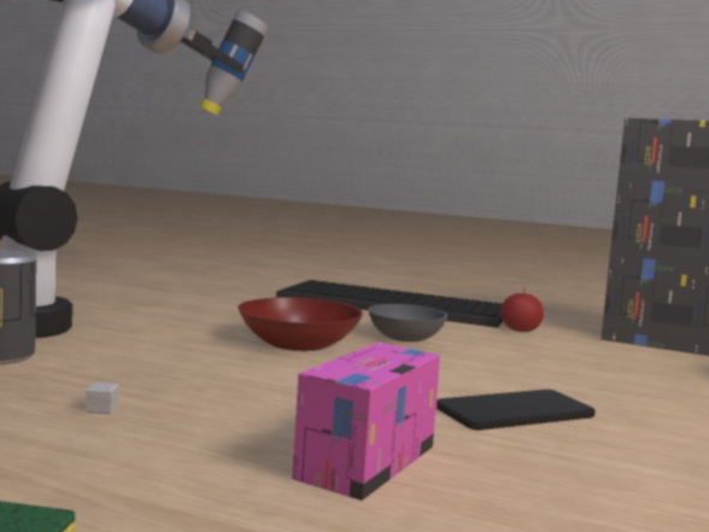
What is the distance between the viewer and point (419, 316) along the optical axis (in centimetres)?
105.7

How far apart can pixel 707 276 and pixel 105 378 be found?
0.773 meters

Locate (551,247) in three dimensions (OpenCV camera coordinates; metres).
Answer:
(0.606, -0.056, 2.350)

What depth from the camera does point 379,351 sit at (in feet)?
2.025

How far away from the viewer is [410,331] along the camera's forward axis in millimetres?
971

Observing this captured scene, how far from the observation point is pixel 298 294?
1219mm

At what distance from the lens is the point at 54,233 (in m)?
0.891

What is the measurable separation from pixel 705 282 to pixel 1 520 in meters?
0.909

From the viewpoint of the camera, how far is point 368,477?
1.737 ft

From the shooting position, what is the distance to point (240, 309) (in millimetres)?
919

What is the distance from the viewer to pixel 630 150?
3.436ft

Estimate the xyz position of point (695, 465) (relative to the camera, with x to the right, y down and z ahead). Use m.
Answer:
(0.281, 0.164, 0.637)

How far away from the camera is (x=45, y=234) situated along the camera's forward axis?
0.882 metres

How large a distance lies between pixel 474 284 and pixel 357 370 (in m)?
0.998

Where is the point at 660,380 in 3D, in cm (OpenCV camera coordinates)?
(35.5, 13.3, 89.4)

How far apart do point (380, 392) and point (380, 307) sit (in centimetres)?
52.1

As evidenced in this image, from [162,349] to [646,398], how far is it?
1.768 ft
